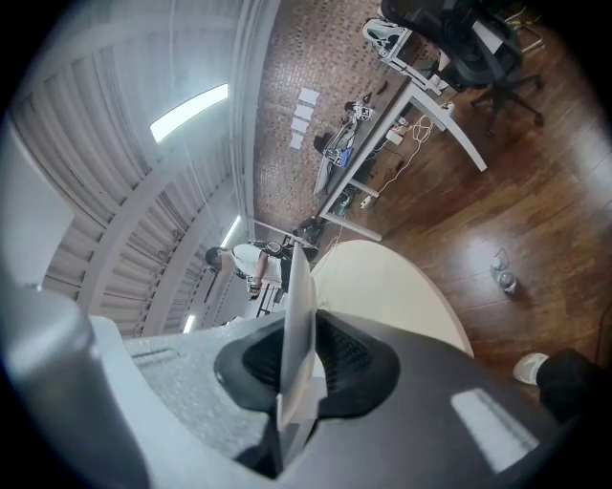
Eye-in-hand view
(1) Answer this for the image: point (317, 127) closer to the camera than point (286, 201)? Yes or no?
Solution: yes
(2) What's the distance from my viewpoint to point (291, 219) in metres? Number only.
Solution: 4.42
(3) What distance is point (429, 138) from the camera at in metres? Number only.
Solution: 0.99
